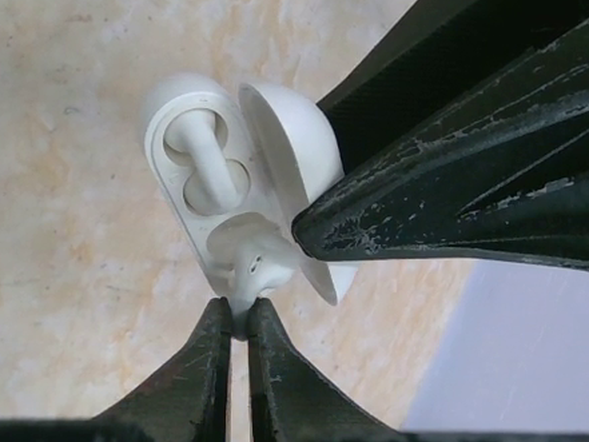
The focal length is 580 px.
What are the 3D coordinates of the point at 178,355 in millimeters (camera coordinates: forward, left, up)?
(101, 21, -24)

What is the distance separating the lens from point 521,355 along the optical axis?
65.4 cm

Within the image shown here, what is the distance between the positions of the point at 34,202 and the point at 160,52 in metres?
0.09

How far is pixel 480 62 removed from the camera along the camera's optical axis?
0.14 m

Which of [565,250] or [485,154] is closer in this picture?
[485,154]

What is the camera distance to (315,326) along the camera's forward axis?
0.47 meters

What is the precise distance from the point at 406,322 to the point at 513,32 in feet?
1.58

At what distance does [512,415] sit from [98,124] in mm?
573

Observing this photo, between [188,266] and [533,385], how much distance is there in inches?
18.47

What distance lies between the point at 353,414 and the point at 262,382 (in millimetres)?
20

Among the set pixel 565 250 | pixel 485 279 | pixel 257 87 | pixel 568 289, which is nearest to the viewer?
pixel 257 87

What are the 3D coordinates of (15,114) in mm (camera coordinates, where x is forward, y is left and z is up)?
(234, 117, 45)

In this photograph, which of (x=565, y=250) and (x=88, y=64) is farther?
(x=88, y=64)

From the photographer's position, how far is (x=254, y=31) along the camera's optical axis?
31.3 centimetres

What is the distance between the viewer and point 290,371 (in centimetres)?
9.5

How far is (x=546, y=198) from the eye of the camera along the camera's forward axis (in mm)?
132

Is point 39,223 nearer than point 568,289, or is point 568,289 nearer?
point 39,223

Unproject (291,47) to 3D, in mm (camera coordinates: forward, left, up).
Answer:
(338, 2, 101)

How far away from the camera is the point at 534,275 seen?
2.165 ft

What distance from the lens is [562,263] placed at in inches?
5.52

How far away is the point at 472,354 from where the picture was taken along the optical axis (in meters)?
0.69

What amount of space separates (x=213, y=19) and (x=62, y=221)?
0.12 m

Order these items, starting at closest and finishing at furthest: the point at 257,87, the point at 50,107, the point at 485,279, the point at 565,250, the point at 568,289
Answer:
the point at 257,87 < the point at 565,250 < the point at 50,107 < the point at 568,289 < the point at 485,279
